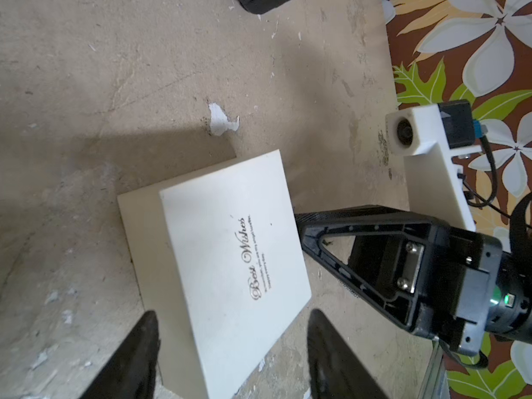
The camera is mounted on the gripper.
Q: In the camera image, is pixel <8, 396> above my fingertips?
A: no
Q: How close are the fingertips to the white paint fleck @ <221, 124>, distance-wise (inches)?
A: 5.0 in
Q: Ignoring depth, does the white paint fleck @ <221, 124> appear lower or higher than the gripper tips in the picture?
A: higher
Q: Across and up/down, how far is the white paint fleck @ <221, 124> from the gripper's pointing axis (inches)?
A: 0.4 in to the left, then 0.9 in up
